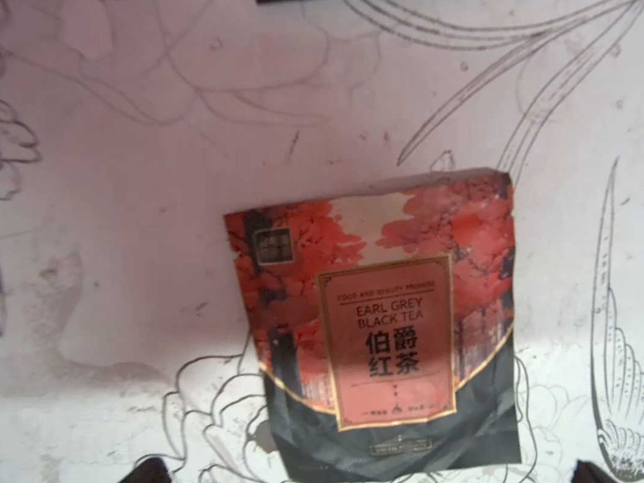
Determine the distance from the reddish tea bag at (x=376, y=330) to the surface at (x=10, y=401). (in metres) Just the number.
0.107
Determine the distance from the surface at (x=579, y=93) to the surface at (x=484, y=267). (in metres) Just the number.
0.051
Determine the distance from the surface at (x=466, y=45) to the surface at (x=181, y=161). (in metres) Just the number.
0.076
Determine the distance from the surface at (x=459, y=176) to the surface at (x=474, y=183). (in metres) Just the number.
0.006
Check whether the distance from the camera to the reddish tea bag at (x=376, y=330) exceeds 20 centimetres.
No
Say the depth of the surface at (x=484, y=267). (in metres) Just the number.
0.115
